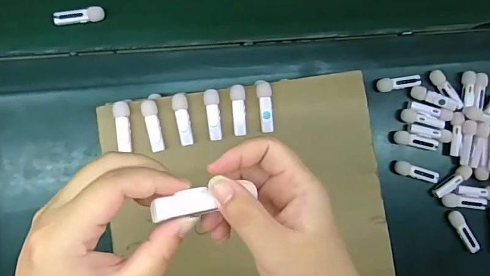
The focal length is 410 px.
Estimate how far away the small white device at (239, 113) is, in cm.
52.4
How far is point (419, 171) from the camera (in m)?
0.590
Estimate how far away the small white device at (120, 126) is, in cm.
50.6
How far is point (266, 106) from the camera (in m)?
0.524
